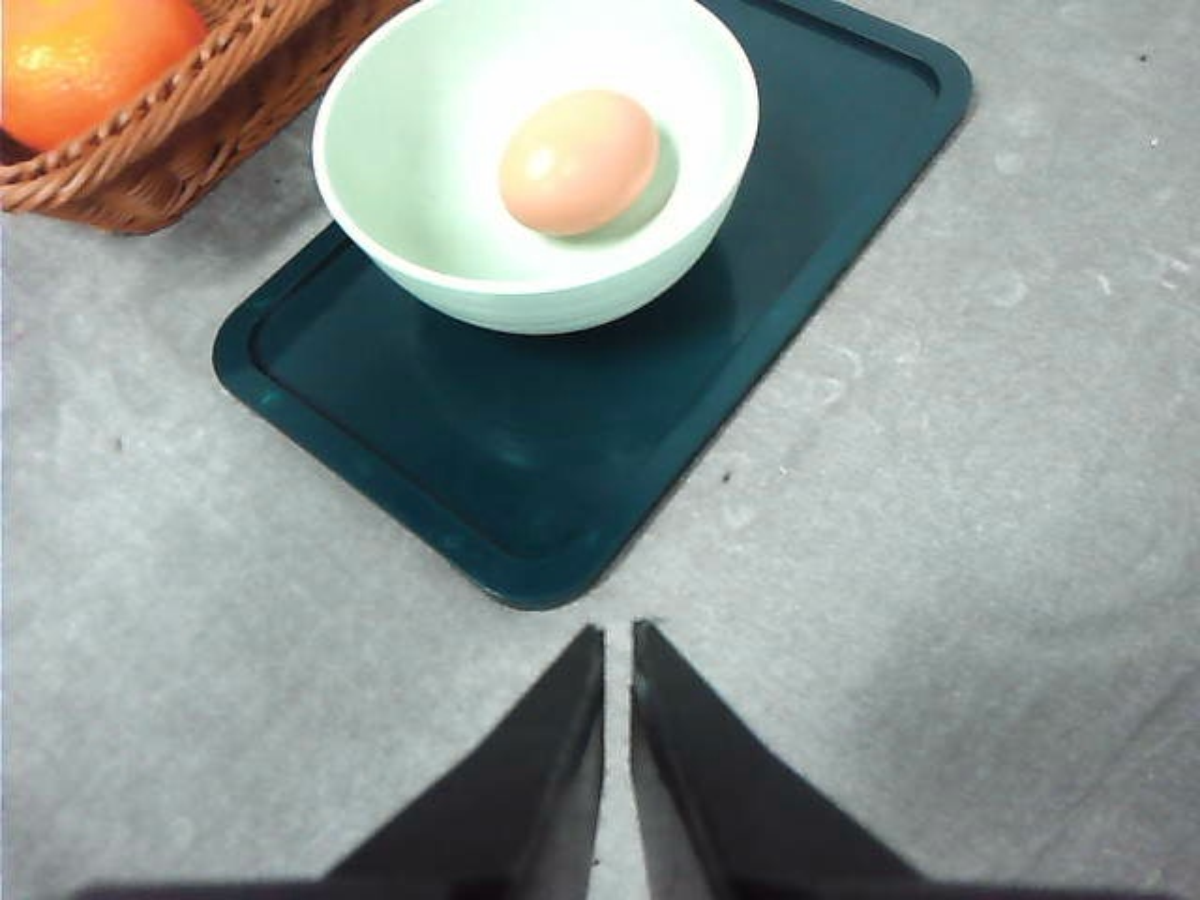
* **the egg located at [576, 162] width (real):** 0.056 m
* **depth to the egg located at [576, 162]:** 0.273 m
